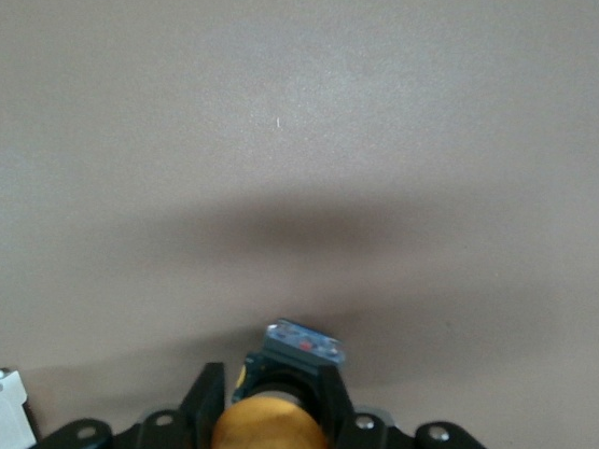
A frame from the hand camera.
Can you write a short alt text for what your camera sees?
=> A robot gripper with black parts and a rounded orange-yellow piece is seen over a plain greyish-beige surface with soft shadows.
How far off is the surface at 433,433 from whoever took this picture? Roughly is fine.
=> 11 centimetres.
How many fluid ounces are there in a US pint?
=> 16 fluid ounces
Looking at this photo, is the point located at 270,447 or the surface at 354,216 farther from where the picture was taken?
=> The surface at 354,216.
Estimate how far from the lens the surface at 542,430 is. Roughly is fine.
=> 20 centimetres.
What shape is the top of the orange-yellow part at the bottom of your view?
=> Rounded, like a dome
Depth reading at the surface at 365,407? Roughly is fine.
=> 20 centimetres.
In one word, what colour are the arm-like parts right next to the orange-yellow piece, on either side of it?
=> Black
